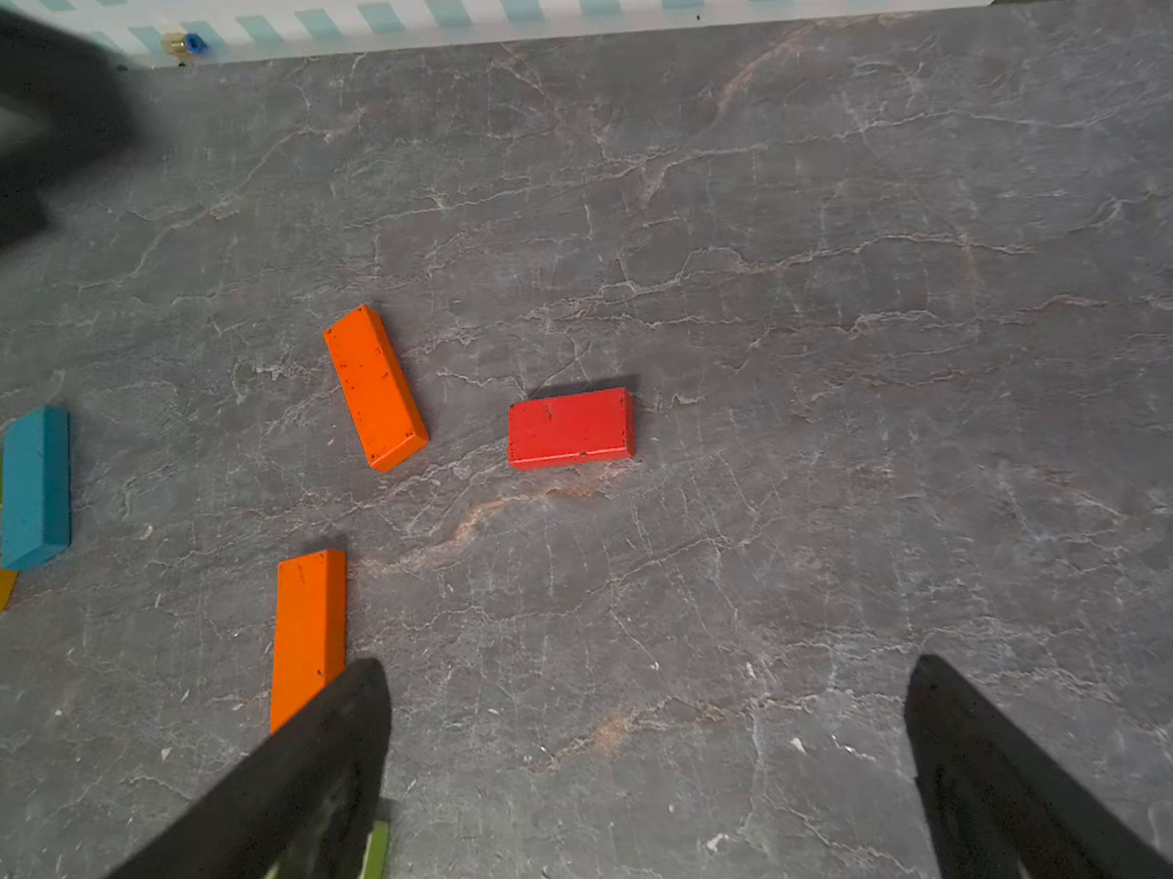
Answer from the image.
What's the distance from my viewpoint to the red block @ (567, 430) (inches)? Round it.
11 in

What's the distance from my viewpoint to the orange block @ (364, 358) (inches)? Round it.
13 in

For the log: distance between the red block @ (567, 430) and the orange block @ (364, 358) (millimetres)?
133 mm

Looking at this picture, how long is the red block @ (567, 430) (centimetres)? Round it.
6 cm

